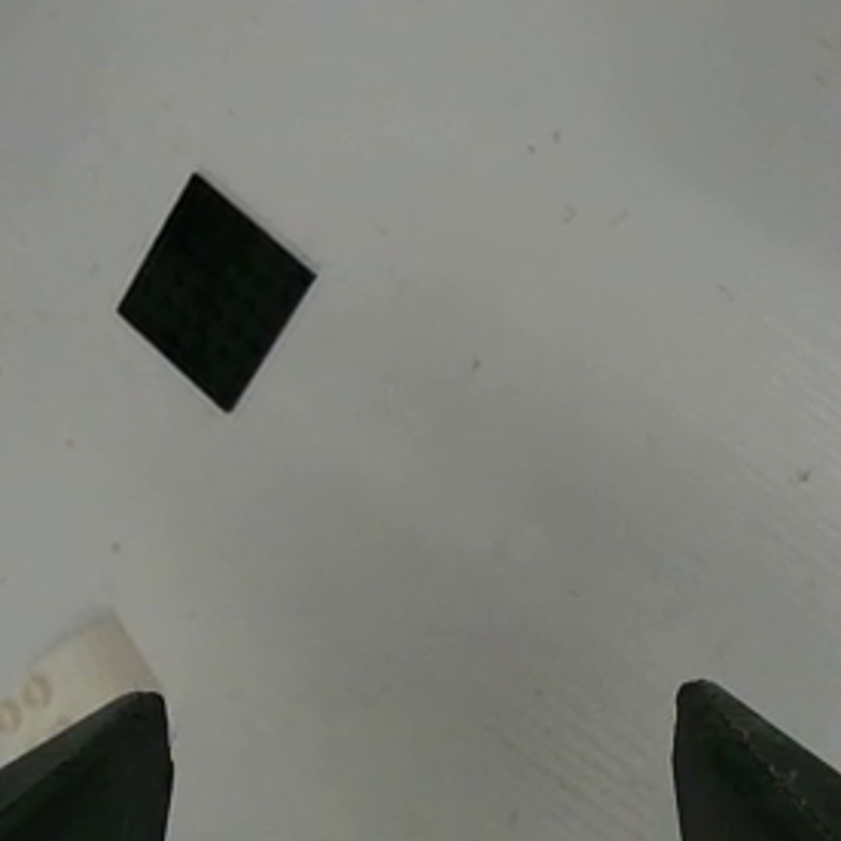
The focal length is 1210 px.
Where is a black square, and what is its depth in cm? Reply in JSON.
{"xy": [217, 294], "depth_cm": 33.8}
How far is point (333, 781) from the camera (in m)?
0.350
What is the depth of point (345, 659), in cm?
34.2
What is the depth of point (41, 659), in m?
0.387
